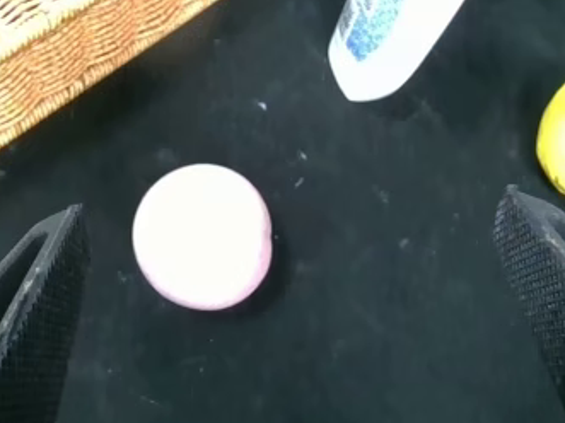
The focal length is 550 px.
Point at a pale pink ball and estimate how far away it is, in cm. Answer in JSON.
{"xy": [202, 227], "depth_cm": 25.3}
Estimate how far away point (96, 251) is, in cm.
28.2
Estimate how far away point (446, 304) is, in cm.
29.2
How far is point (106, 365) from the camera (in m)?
0.27
